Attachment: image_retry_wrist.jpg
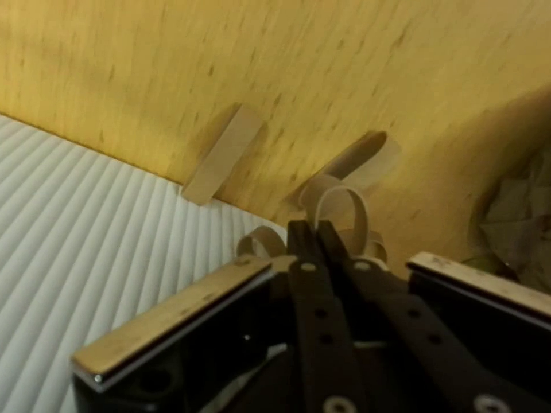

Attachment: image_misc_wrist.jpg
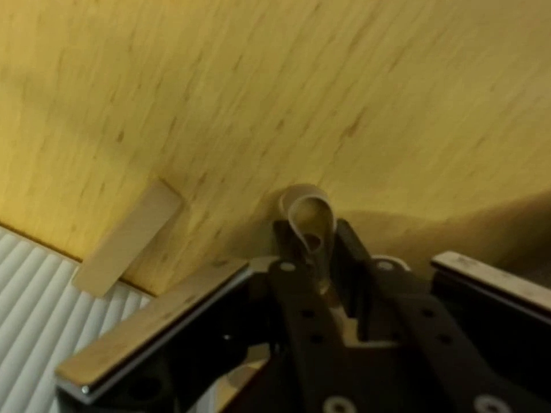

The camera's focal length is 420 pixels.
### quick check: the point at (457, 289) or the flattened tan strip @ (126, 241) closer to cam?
The point at (457, 289).

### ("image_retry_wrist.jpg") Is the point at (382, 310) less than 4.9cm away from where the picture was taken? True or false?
False.

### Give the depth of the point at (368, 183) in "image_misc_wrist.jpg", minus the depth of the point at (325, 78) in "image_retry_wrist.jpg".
-3.3cm.

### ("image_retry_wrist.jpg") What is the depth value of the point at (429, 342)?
8.8cm.

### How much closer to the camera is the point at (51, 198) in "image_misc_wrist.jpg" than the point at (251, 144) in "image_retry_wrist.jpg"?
4.6cm.

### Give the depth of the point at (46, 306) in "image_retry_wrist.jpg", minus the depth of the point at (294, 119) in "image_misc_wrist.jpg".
-2.3cm.

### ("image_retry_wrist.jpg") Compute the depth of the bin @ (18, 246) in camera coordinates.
13.7cm.

